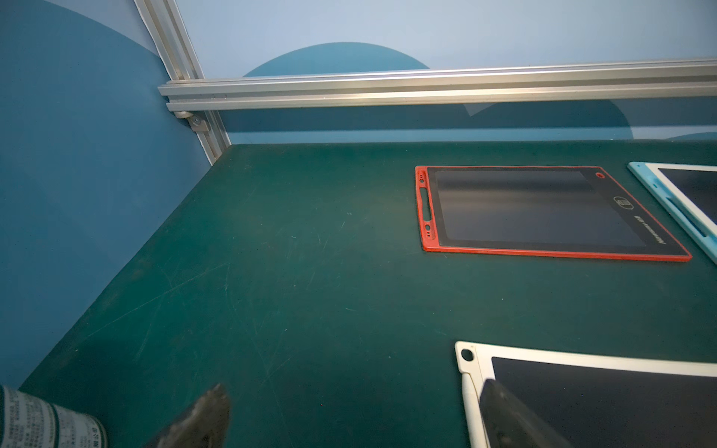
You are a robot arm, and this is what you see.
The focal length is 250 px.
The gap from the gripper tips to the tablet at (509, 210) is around 10in.
